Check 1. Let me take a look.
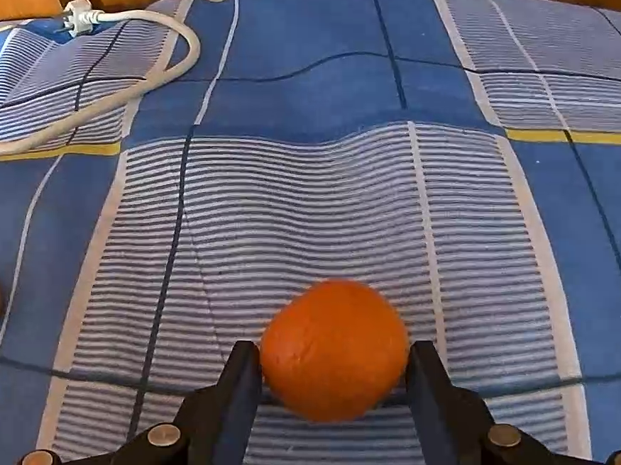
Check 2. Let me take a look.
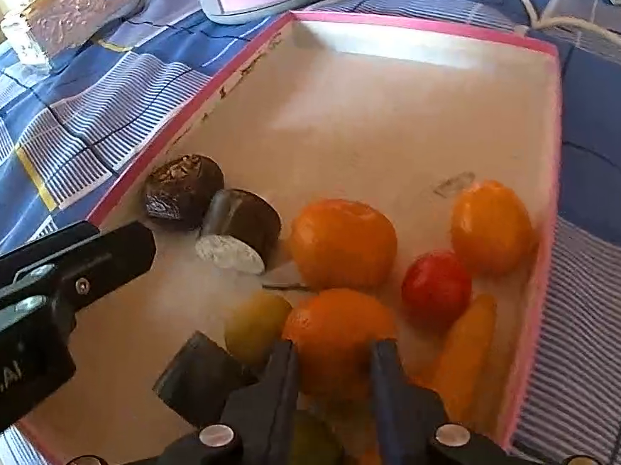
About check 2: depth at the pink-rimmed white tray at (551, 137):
179 mm
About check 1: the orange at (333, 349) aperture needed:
36 mm
